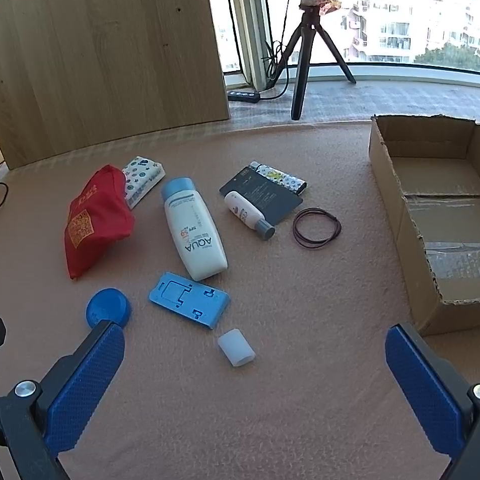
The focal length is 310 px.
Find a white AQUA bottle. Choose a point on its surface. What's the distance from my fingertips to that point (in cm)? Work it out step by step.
Where the fingertips would meet: pixel (256, 319), depth ≈ 12.9 cm
White AQUA bottle: pixel (194, 229), depth ≈ 31.7 cm
Ahead = object depth - fingertip depth = 31.7 - 12.9 = 18.8 cm
Right of the fingertips ≈ -6.2 cm
Down from the fingertips ≈ -4.1 cm
Total distance = sqrt(ahead^2 + right^2 + down^2) = sqrt(18.8^2 + (-6.2)^2 + (-4.1)^2) = 20.2 cm
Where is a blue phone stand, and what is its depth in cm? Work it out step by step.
Position in the image: (189, 298)
Edges: (181, 316), (196, 282)
Size in the image = sqrt((196 - 181)^2 + (316 - 282)^2) = 37 px
Physical size ≈ 3.6 cm
Depth = focal length * physical size / size in the image = 310 * 3.6 / 37 = 30.2 cm
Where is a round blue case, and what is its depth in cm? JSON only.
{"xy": [107, 307], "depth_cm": 28.4}
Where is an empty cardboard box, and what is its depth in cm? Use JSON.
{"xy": [469, 217], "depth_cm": 30.2}
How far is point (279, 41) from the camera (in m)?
0.49
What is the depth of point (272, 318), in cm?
27.0
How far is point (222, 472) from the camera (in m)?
0.19
